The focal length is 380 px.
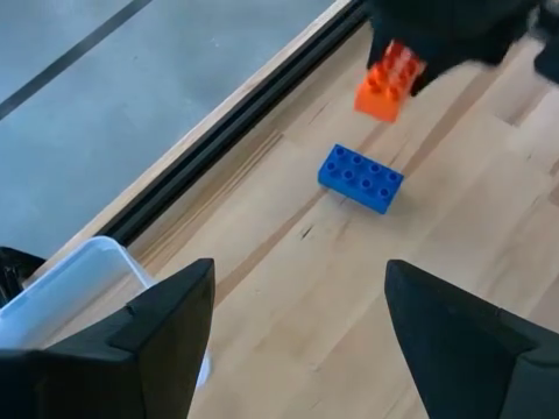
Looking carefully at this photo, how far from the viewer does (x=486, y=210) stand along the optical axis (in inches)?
12.31

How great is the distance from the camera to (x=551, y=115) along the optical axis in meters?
0.340

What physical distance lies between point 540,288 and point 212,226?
0.865 feet

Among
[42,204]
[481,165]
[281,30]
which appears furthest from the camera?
[281,30]

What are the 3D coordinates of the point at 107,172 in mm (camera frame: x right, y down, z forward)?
(-618, -132, 1341)

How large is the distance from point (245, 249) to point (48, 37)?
181.1cm

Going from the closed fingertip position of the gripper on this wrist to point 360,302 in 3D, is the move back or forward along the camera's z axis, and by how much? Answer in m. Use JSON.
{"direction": "forward", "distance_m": 0.184}

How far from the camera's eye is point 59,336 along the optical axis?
0.991 feet

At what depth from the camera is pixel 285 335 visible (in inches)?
11.39

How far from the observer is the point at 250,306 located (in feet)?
0.982

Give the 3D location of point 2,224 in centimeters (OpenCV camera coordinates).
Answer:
(-98.1, 5.2, 130.6)

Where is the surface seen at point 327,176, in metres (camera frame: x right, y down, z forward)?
(0.041, -0.028, 0.319)

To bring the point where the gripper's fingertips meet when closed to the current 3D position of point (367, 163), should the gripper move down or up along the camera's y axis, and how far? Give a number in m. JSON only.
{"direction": "up", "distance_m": 0.058}

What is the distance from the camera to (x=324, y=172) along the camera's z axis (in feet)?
1.047

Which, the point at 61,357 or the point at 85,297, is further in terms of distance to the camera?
the point at 85,297

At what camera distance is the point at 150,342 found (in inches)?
2.43

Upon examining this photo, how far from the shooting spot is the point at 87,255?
0.270 m

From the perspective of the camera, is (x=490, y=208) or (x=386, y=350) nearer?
(x=386, y=350)

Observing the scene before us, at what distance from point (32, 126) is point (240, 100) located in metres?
1.455

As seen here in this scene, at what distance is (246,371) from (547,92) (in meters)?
0.363

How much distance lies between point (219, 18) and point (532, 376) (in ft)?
5.734

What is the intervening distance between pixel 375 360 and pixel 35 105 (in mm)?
1690

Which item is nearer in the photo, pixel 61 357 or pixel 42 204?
pixel 61 357

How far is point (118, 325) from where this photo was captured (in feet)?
0.216

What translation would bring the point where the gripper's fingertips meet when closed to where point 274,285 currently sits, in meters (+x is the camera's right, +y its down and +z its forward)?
(-0.012, 0.041, 0.194)

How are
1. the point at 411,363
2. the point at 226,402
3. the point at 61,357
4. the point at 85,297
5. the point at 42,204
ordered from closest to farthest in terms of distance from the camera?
the point at 61,357
the point at 411,363
the point at 226,402
the point at 85,297
the point at 42,204

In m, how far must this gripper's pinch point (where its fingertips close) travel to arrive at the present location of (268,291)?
0.199
